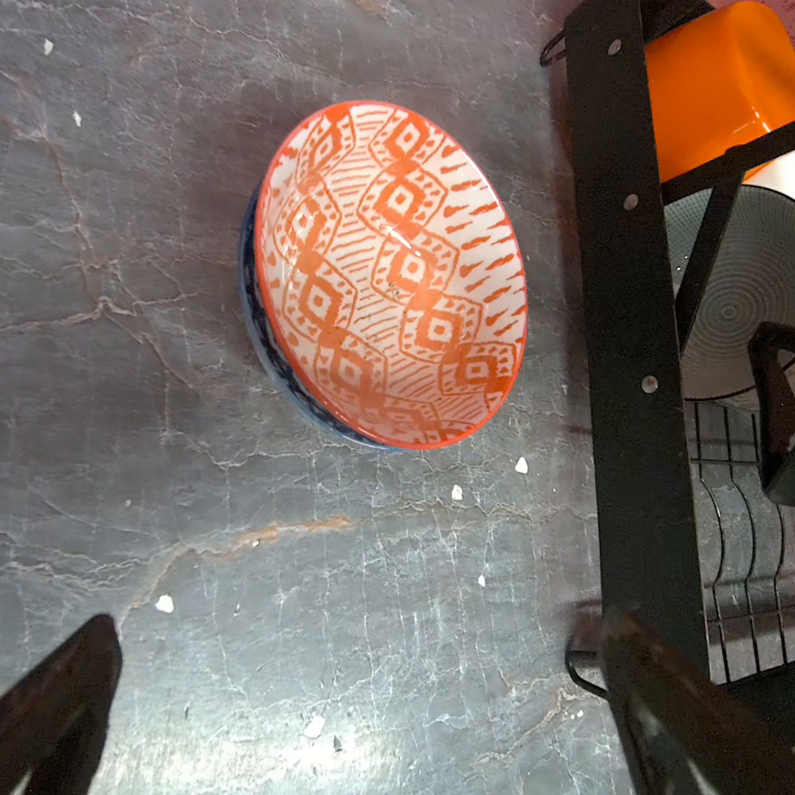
To place the red-orange patterned bowl at (387, 248) at the dish rack at (717, 563), the robot would have to move it horizontally to the right in the image.
Pushing the red-orange patterned bowl at (387, 248) to the dish rack at (717, 563) moves it, in depth from the camera, farther
Sliding the red-orange patterned bowl at (387, 248) over to the dish rack at (717, 563) would move it in the image in this vertical direction: down.
